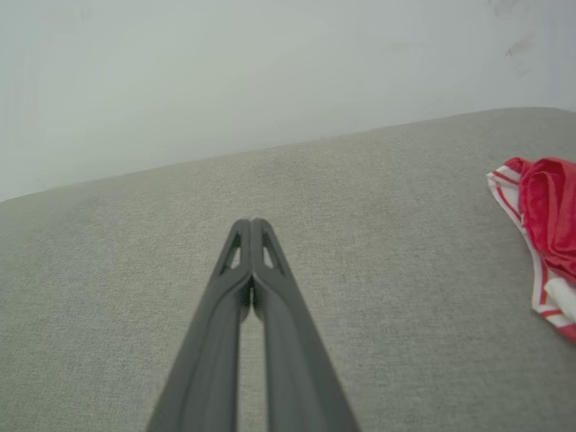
[request] Point (258, 420) vs point (405, 230), which is nearer the lens? Answer in JSON.
[reply] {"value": "point (258, 420)"}
[request] Of point (123, 314) and point (574, 333), which sits deeper in the scene? Answer in JSON.
[reply] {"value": "point (123, 314)"}
[request] Camera-to-point (225, 38) range? Give it in millimeters. Answer in JSON.
[reply] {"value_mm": 553}
[request] What is the depth value of point (115, 361)? Give it in millimeters. Answer in JSON.
[reply] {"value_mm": 230}
[request] Point (121, 360) is less than 400 millimeters from camera, true? Answer in JSON.
[reply] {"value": true}
[request] Next, the distance between point (225, 38) and point (115, 361). Give it in millimeters. Answer in JSON.
[reply] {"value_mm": 552}
[request] how far point (405, 230) from point (123, 314)
Give it in millimeters. Answer in JSON.
[reply] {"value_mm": 261}
